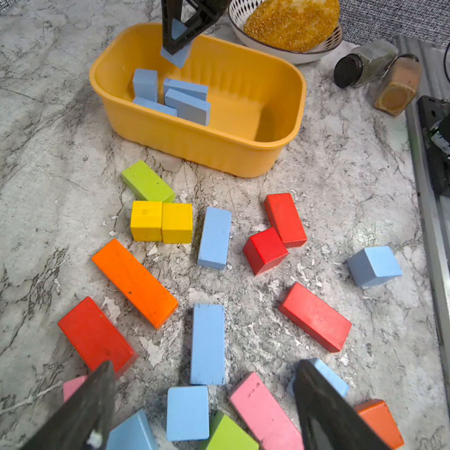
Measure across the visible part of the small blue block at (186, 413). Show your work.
Physical size ≈ 2.9 cm
Edges: (167, 413), (209, 413)
Apparent size = 209 - 167 = 42 px
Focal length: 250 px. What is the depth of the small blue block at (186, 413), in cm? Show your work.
Depth = focal length · physical size / apparent size = 250 · 2.9 / 42 = 17.3 cm
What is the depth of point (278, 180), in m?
0.31
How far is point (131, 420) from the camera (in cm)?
16.9
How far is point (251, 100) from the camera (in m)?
0.37
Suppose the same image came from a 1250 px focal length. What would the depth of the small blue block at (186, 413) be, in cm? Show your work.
Depth = focal length · physical size / apparent size = 1250 · 2.9 / 42 = 86.3 cm
